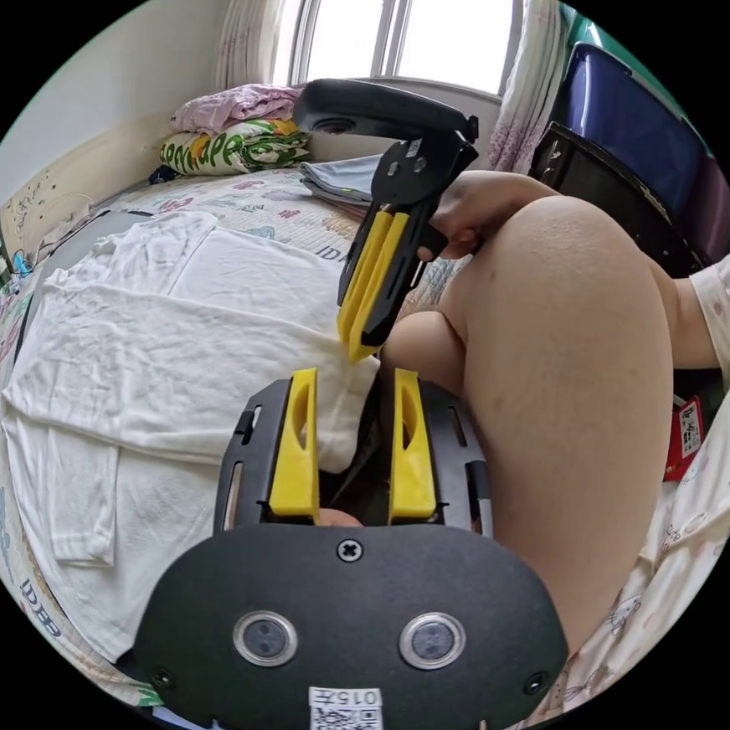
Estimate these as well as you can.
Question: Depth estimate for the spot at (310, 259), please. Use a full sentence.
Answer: The picture puts the spot at (310, 259) at a depth of 13.3 inches.

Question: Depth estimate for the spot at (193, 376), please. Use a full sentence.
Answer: The picture puts the spot at (193, 376) at a depth of 7.6 inches.

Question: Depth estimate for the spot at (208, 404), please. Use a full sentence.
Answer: The picture puts the spot at (208, 404) at a depth of 7.2 inches.

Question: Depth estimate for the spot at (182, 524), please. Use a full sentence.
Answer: The picture puts the spot at (182, 524) at a depth of 5.0 inches.

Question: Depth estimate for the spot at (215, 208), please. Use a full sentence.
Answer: The picture puts the spot at (215, 208) at a depth of 20.3 inches.

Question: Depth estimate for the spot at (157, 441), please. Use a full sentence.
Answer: The picture puts the spot at (157, 441) at a depth of 5.9 inches.

